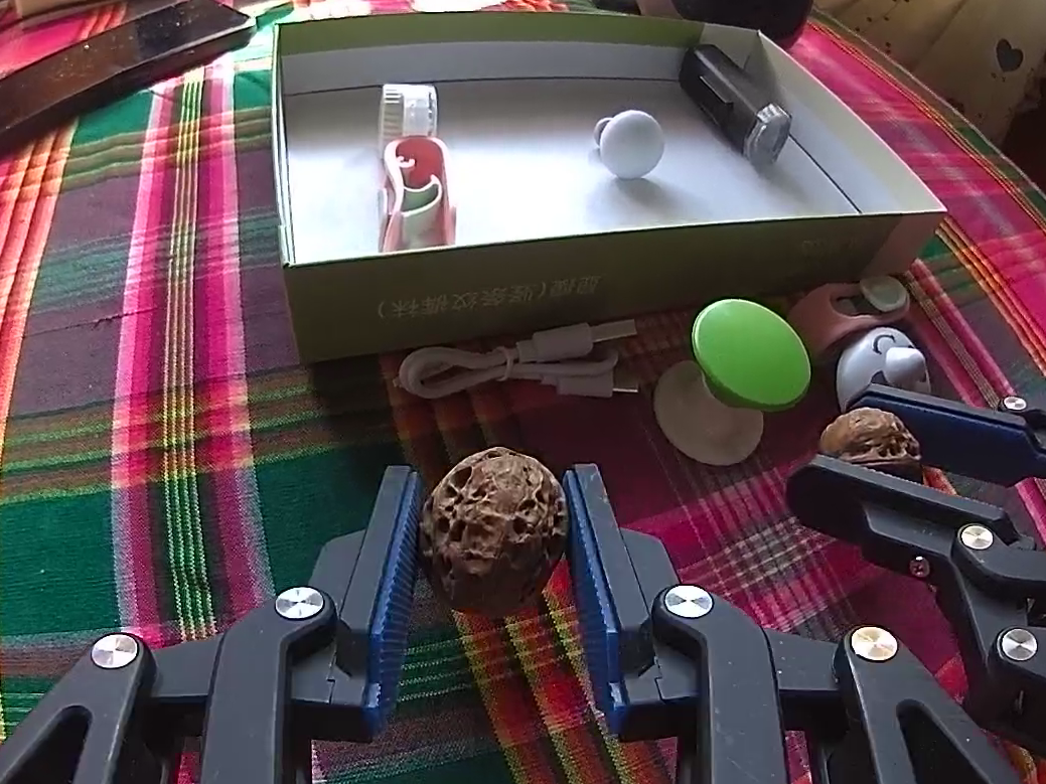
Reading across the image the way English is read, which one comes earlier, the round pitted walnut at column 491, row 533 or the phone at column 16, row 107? the phone
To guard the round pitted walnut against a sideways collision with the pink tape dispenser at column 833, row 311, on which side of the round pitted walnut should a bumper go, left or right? right
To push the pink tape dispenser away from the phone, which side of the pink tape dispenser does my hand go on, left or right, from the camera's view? left
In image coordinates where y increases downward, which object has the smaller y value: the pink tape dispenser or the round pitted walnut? the pink tape dispenser
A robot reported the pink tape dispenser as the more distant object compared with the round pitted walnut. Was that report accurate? yes
